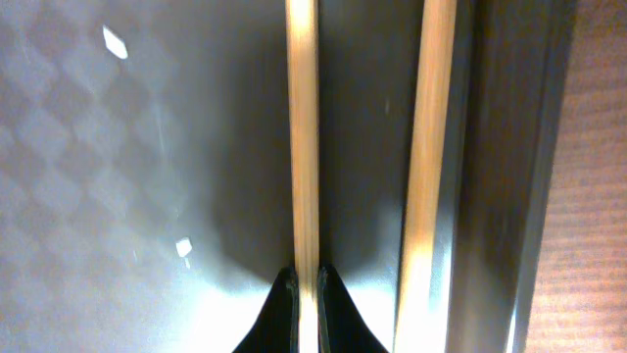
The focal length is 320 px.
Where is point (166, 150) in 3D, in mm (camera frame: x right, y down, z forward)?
(-42, -7, 92)

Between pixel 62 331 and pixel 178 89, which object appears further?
pixel 62 331

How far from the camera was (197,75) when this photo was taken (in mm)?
86

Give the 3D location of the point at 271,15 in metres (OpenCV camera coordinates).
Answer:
(-0.010, -0.041, 0.082)

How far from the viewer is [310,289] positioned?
0.094 metres

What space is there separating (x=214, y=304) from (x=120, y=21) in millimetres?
88

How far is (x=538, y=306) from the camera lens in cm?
9.9

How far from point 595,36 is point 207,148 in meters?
0.107

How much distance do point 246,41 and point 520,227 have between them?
0.089m

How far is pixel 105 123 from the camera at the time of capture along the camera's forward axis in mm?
91

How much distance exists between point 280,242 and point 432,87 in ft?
0.198

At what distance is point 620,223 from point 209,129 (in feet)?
0.399

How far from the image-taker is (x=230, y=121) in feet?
0.291

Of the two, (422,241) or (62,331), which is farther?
(62,331)

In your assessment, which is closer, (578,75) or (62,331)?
(578,75)

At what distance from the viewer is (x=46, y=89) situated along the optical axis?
0.294 ft

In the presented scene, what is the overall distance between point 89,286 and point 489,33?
0.462 ft

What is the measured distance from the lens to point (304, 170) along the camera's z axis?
0.087m

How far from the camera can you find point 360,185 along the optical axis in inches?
3.58

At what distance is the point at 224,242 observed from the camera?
3.84 inches

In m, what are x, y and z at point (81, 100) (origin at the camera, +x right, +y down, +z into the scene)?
(-0.065, -0.021, 0.090)
